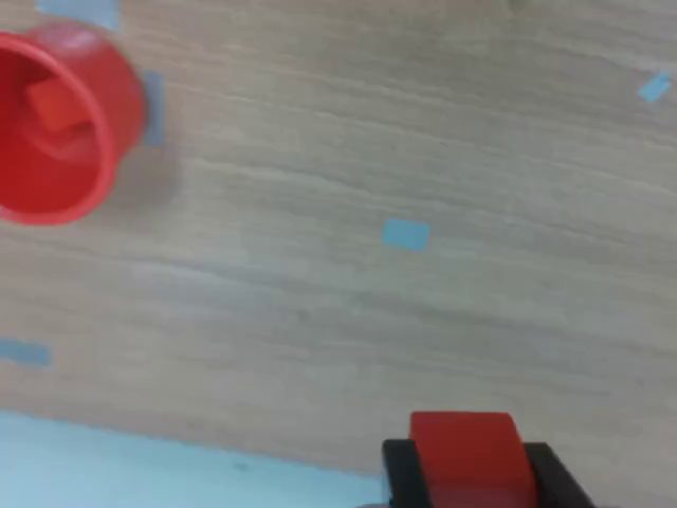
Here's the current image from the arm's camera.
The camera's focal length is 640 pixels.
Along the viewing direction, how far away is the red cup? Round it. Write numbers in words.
thirty-four centimetres
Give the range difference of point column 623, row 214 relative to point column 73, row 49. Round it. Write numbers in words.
seven centimetres
